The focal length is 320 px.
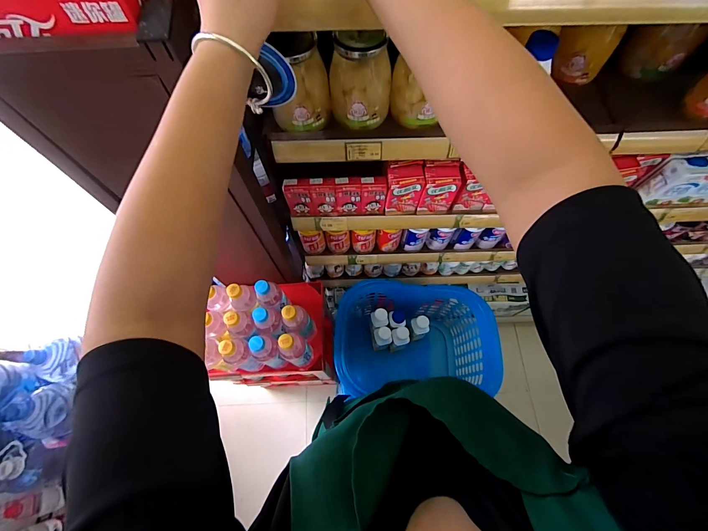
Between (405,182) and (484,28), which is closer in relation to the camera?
(484,28)

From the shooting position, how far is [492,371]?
0.806 m

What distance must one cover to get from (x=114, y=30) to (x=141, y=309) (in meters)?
0.274

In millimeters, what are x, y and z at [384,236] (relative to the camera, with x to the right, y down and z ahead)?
(78, -74, 817)

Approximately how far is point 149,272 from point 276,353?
515 millimetres

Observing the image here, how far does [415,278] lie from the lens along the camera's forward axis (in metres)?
1.028

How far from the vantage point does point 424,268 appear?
1.019 metres

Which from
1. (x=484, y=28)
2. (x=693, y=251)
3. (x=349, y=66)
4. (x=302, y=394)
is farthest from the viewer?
(x=302, y=394)

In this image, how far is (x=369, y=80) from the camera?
1.588ft

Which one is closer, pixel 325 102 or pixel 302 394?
pixel 325 102

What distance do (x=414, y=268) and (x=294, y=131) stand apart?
23.29 inches

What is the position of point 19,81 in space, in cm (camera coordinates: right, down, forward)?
(-34.4, -18.9, 33.1)

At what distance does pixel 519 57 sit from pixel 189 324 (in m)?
0.325

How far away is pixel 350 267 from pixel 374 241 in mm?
204

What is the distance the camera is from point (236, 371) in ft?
2.680

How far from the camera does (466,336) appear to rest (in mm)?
972

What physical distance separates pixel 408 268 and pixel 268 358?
506mm

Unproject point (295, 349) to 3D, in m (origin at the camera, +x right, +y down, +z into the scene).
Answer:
(-0.129, 0.183, 0.706)

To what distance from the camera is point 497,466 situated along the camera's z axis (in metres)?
0.218

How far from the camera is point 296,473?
0.280m

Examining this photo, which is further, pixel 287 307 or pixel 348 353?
pixel 348 353

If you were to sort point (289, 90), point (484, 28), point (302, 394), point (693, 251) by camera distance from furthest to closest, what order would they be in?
point (302, 394)
point (693, 251)
point (289, 90)
point (484, 28)

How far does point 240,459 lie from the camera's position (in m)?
1.234
